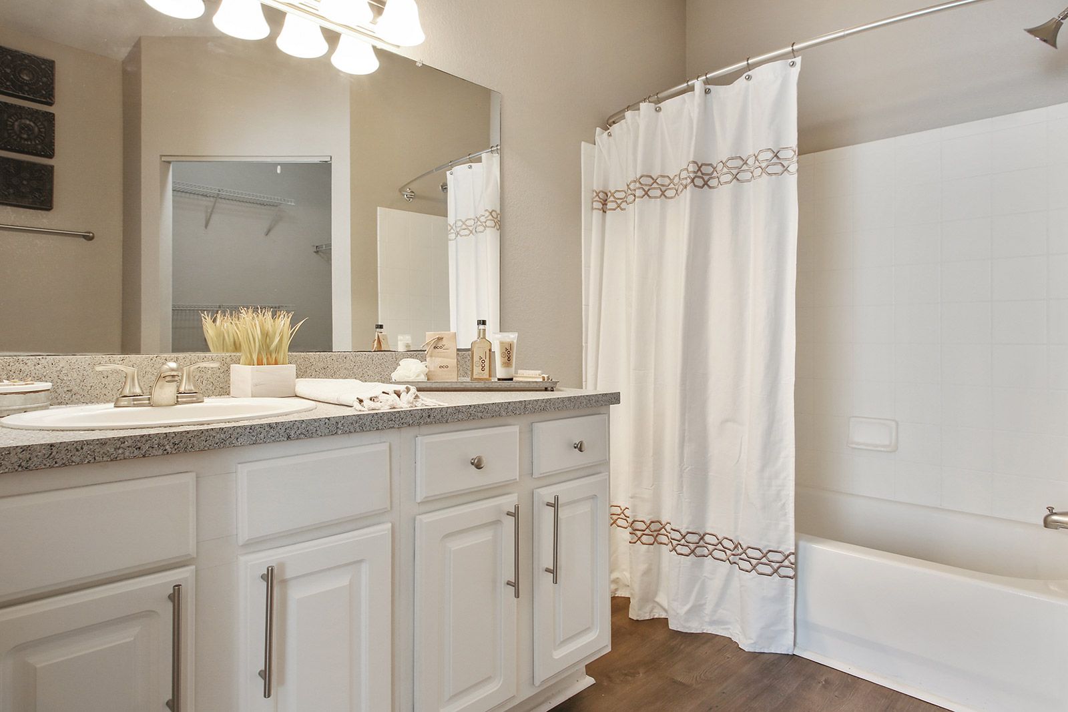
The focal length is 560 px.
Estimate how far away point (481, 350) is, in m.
1.770
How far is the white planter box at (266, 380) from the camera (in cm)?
131.2
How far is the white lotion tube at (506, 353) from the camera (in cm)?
175.9
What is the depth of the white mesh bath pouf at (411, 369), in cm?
160.5
